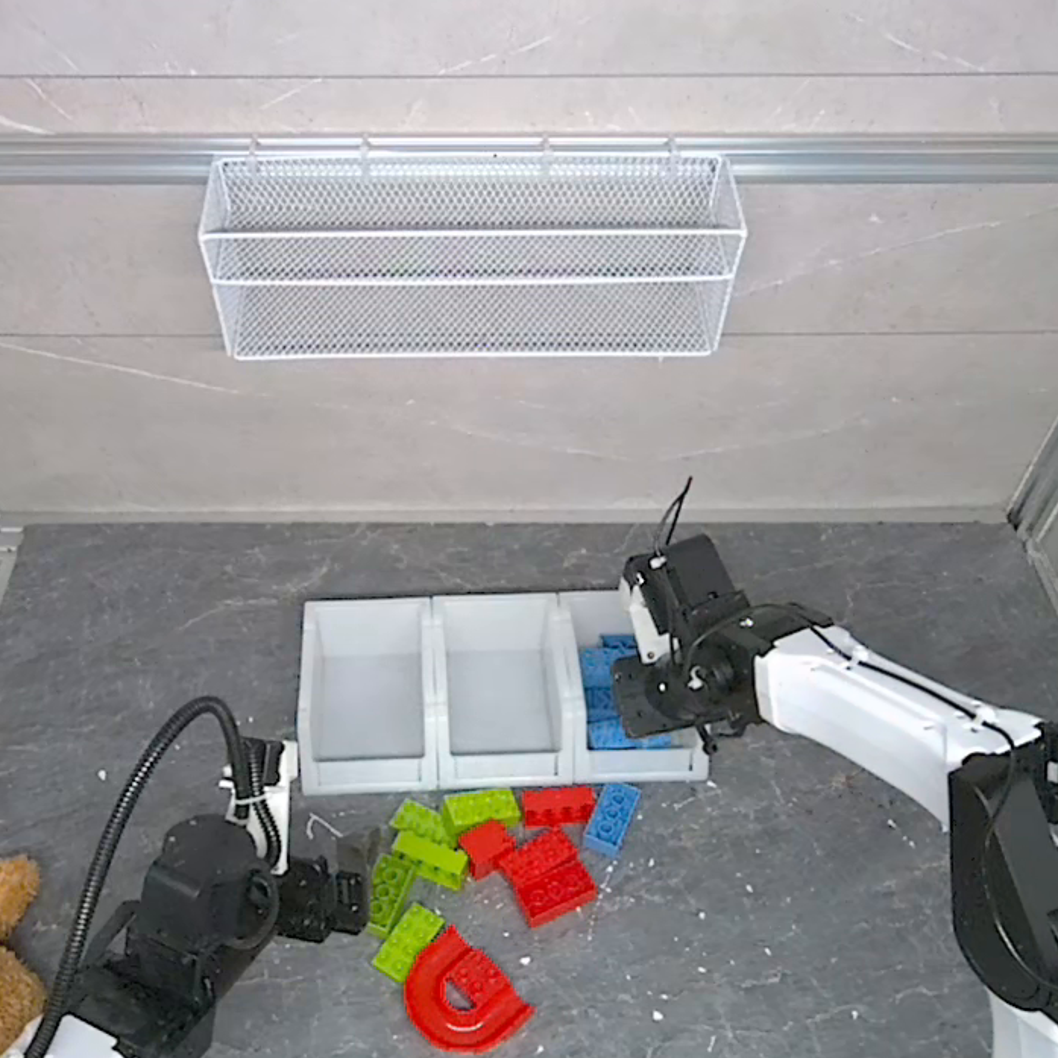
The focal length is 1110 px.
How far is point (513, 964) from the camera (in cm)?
90.8
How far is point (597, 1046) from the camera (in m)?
0.87
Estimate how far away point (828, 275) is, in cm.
104.5
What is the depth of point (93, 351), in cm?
109.7
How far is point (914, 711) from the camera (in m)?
0.61
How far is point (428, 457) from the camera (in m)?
1.20
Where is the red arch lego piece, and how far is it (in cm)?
(460, 998), 88.8 cm
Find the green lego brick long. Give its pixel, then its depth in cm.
(437, 861), 94.3 cm
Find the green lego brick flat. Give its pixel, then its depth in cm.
(410, 818), 98.9 cm
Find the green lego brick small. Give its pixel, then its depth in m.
(395, 957), 0.903 m
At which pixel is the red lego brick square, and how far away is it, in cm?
(486, 846), 95.2 cm
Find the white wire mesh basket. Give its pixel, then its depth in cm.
(466, 284), 100.8 cm
